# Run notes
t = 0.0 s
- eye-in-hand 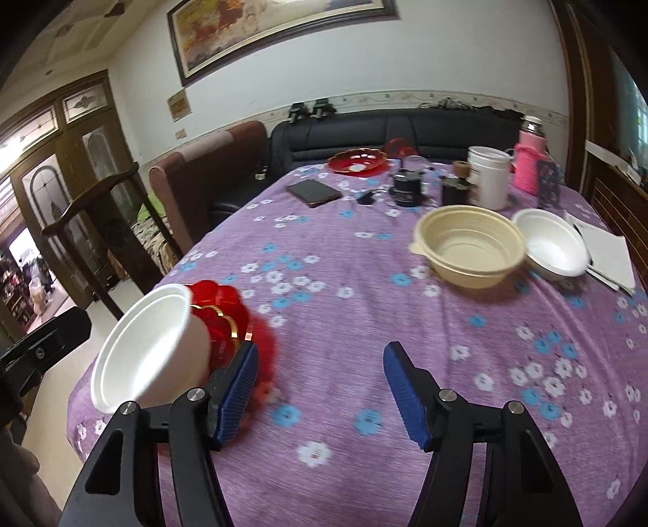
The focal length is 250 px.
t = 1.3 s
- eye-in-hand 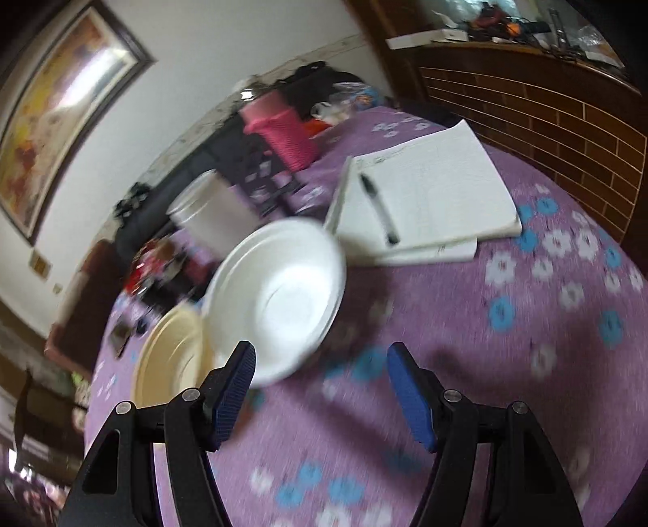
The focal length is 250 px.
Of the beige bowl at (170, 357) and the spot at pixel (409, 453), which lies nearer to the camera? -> spot at pixel (409, 453)
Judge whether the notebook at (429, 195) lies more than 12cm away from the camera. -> Yes.
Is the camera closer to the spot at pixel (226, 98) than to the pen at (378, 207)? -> No.
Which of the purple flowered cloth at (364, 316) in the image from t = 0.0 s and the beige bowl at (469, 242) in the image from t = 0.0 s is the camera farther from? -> beige bowl
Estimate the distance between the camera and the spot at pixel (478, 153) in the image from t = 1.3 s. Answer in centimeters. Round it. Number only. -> 19
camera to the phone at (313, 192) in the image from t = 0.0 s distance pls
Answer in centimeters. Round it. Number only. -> 54
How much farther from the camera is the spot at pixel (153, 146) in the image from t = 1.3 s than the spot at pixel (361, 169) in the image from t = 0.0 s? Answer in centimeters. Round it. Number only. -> 53
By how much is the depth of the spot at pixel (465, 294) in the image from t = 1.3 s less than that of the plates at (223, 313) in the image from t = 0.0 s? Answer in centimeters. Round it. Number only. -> 11
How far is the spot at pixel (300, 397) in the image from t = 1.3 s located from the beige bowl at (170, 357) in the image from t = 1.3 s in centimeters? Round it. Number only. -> 18
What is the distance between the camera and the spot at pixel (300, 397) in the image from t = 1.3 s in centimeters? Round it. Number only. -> 17
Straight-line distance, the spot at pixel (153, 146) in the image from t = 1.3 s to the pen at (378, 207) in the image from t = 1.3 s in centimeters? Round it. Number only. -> 165
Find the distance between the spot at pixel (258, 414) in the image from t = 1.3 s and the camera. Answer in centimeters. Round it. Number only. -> 18
